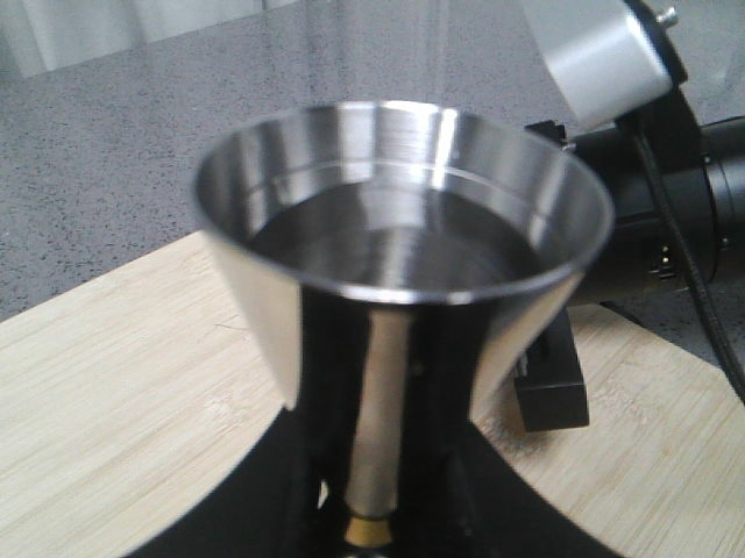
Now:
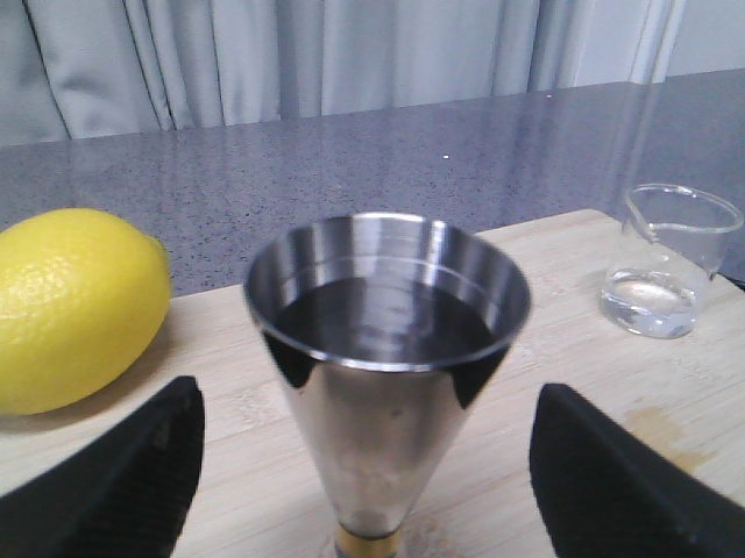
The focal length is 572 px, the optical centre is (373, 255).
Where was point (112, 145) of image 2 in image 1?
out of view
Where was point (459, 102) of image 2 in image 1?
[224, 26]
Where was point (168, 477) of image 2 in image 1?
on the gripper
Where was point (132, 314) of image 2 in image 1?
out of view
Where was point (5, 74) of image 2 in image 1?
out of view
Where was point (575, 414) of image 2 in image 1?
on the gripper
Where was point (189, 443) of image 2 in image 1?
on the gripper
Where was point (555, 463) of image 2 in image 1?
on the gripper
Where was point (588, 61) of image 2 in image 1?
out of view
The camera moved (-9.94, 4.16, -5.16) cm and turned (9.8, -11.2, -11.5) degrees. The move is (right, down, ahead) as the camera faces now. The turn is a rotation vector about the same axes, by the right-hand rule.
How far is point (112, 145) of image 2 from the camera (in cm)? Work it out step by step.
Same point in image 1: out of view, so can't triangulate
Depth: about 51.9 cm
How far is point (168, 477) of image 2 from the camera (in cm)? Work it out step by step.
Same point in image 1: it moves with the camera, so can't triangulate
Depth: about 9.6 cm
